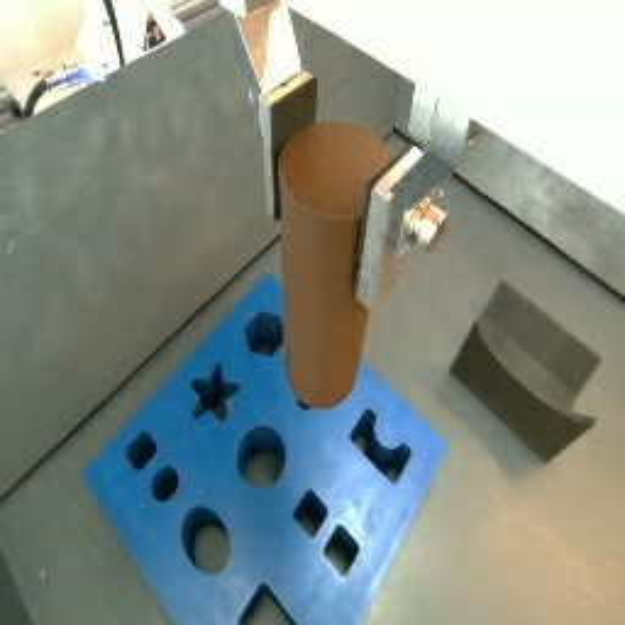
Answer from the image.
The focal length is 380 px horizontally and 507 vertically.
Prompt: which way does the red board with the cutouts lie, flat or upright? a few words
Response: flat, but it's blue

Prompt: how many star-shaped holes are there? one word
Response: one

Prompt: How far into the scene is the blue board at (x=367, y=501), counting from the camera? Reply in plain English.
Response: I'd say 320 mm.

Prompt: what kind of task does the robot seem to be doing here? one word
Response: insertion

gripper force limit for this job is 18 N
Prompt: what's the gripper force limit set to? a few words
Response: 18 N

